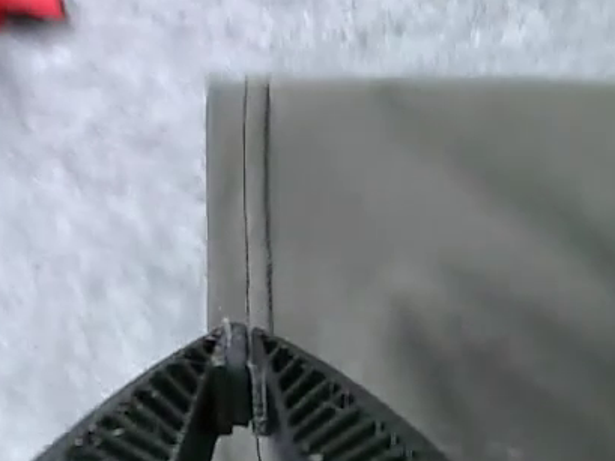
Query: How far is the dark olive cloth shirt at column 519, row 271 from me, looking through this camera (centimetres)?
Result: 19.4 centimetres.
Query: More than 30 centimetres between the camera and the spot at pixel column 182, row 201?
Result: No.
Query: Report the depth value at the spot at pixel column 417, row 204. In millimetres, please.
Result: 201 millimetres.
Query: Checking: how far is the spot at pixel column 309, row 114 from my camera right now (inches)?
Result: 8.3 inches.
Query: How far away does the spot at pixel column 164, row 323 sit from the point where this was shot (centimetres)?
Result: 20.4 centimetres.
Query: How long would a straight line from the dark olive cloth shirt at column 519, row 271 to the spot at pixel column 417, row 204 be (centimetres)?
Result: 3.4 centimetres.
